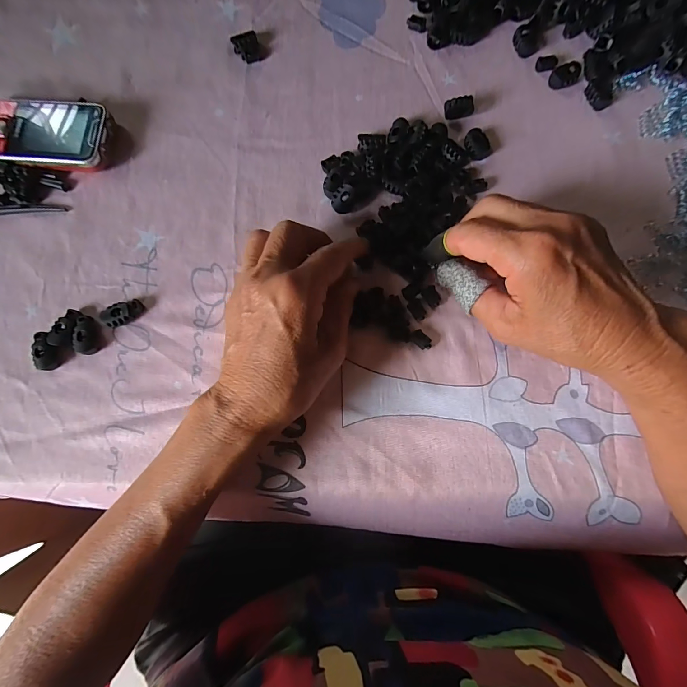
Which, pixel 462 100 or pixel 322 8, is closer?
pixel 462 100

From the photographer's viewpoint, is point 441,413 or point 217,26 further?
point 217,26

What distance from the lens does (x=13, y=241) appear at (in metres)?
0.28

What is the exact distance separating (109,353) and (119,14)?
0.30 metres

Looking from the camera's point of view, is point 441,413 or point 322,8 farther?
point 322,8

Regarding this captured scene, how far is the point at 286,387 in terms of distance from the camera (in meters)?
0.20

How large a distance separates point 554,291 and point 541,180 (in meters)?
0.14

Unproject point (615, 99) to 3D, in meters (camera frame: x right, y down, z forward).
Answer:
(0.214, -0.192, 0.278)

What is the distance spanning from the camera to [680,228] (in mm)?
255

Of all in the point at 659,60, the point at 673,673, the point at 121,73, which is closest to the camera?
the point at 673,673

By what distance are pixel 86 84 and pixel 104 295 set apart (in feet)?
0.63

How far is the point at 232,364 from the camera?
0.689ft

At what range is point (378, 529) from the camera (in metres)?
0.26

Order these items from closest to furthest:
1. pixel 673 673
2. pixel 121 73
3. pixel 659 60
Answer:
pixel 673 673, pixel 659 60, pixel 121 73

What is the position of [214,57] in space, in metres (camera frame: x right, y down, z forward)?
(-0.111, -0.246, 0.303)

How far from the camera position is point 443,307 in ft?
0.85

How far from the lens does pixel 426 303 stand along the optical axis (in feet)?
0.85

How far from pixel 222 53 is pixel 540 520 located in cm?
44.7

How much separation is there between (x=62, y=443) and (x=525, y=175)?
399mm

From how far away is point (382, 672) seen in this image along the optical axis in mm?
178

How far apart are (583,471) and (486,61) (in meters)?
0.33

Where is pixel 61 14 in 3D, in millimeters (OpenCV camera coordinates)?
(-254, -295, 317)

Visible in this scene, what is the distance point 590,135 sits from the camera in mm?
274
